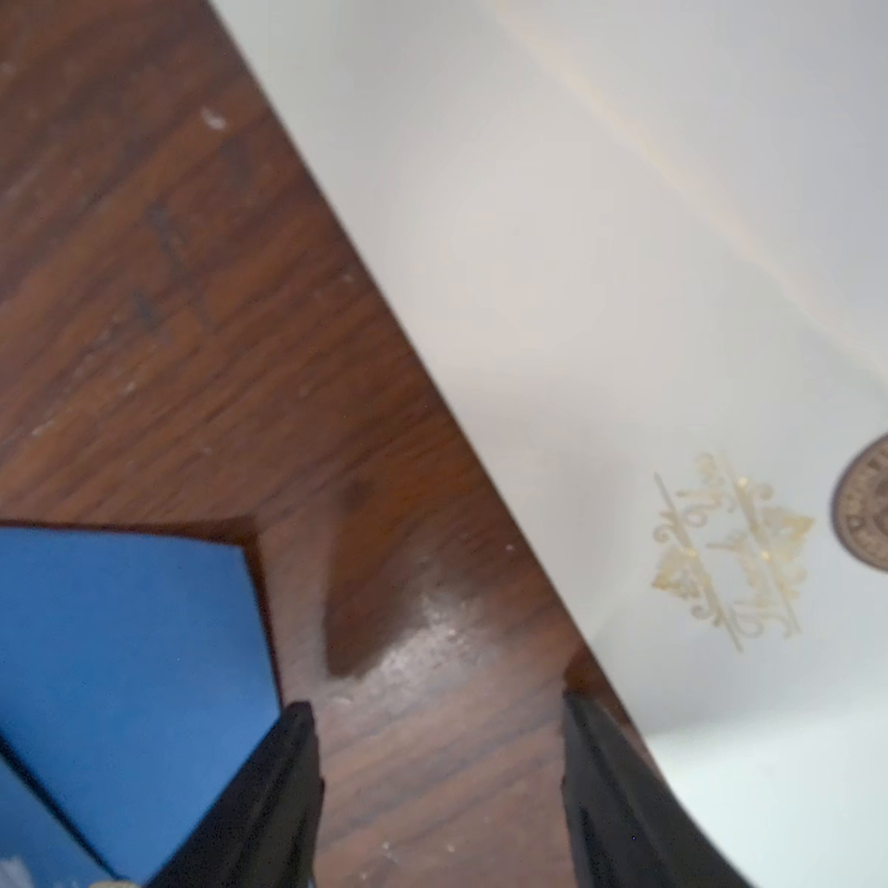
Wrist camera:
Please say whether the cream envelope near (x=768, y=308) lies to the right of the robot's hand. Reply YES or NO.
YES
What's the depth to the cream envelope near (x=768, y=308)?
75 mm
Am I supposed to move up or down in my camera frame to point at the cream envelope near (x=768, y=308)?
up
